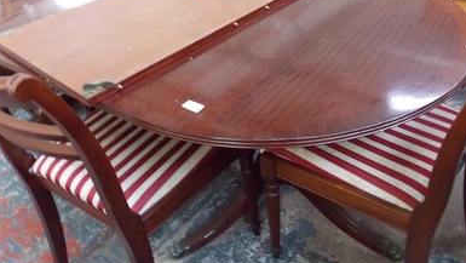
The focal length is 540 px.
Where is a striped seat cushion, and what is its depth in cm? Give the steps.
Location: (384, 158)
Endpoints: (272, 153), (439, 148)
Span in pixels = √((439 - 272)² + (153 - 148)²) = 167 px
Real span ≈ 44.0 cm
Depth = focal length × real span / span in pixels = 540 × 44.0 / 167 = 142.3 cm
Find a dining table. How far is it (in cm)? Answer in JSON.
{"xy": [245, 62], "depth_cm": 136.5}
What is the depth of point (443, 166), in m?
1.202
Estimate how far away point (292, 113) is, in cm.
119.0
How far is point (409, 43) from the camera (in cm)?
141.3
